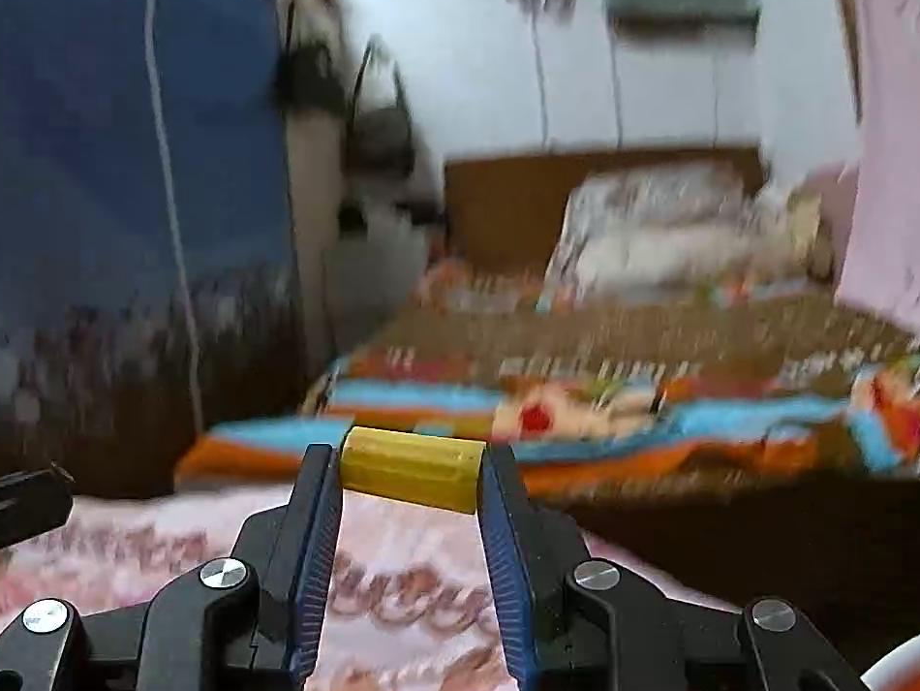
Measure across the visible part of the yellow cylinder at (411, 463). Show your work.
True size ≈ 1.4 cm
Opposite edges: (406, 502), (415, 435)
Apparent size = sqrt((415 - 406)^2 + (502 - 435)^2) = 68 px
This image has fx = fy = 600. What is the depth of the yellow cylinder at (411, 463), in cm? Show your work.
Depth = focal length * true size / apparent size = 600 * 1.4 / 68 = 12.4 cm
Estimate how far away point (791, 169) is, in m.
1.979
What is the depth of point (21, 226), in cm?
87.8
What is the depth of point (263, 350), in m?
1.730
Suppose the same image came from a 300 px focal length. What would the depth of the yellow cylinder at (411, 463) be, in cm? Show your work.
Depth = focal length * true size / apparent size = 300 * 1.4 / 68 = 6.2 cm
